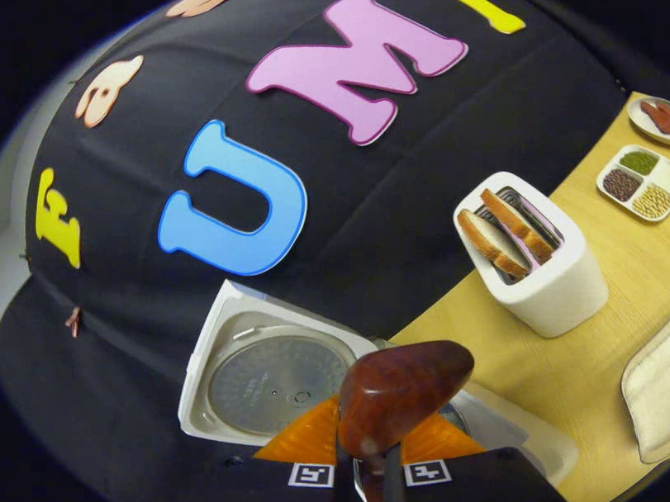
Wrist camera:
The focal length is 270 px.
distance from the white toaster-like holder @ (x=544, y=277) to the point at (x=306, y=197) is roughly 41.6 cm
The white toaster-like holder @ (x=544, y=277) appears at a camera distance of 20.0 cm.
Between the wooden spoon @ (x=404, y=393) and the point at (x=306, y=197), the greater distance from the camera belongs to the point at (x=306, y=197).
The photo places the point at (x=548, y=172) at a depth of 44.4 cm.
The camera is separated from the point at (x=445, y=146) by 44.4 cm.
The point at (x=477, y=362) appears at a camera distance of 36.1 cm.
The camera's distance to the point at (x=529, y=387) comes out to 24.9 cm.
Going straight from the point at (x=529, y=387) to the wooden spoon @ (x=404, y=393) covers 35.6 cm.
